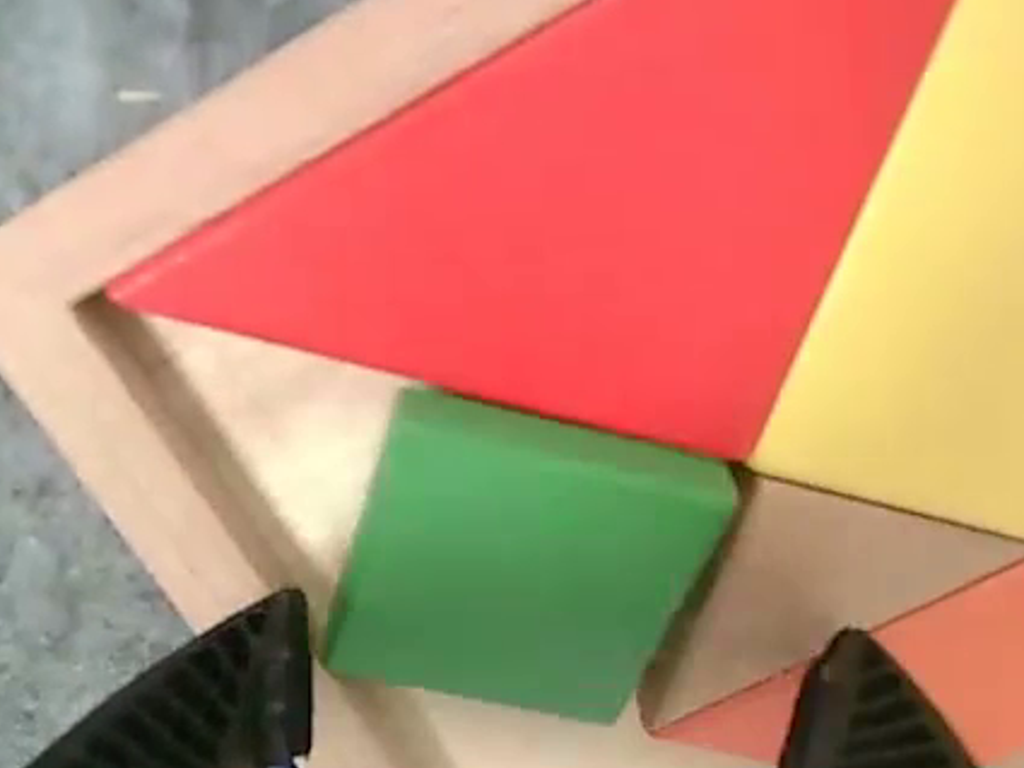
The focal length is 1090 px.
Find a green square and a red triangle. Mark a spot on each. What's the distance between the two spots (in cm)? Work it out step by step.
Green square: pixel (531, 554), depth ~ 12.2 cm
Red triangle: pixel (579, 244), depth ~ 11.1 cm
Difference across the image ~ 3.3 cm
Depth difference = 12.2 - 11.1 = 1.1 cm
Distance = sqrt(difference across the image**2 + depth difference**2) = sqrt(3.3**2 + 1.1**2) = 3.5 cm
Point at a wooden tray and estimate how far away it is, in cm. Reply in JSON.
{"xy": [218, 193], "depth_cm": 11.0}
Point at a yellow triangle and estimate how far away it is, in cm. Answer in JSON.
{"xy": [989, 290], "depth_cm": 11.3}
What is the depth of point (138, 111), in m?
0.114
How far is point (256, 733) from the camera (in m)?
0.109
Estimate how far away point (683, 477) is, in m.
0.119
